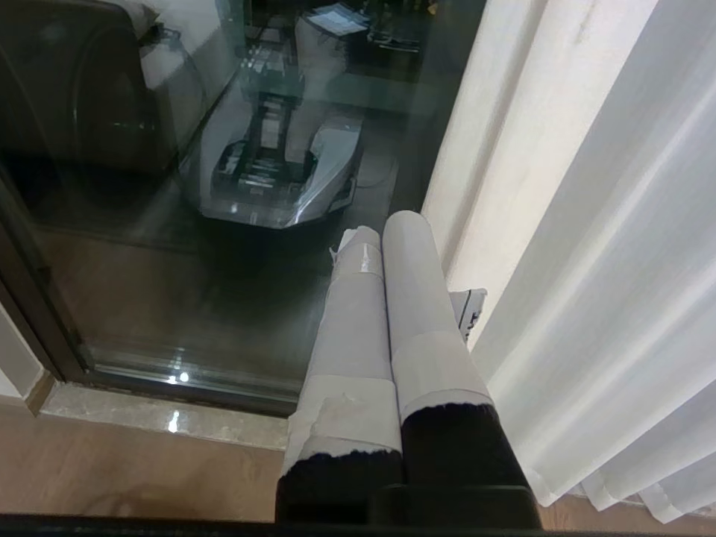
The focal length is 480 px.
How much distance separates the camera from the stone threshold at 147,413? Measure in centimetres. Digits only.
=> 122.3
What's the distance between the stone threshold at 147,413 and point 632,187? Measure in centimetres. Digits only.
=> 118.9
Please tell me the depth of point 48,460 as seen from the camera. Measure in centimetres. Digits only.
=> 113.0
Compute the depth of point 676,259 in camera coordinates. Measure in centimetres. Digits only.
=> 62.1
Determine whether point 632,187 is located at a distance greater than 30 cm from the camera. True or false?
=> True
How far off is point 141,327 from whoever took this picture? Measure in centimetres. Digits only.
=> 107.6
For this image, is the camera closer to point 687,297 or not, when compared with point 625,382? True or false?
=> True
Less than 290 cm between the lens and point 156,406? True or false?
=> True
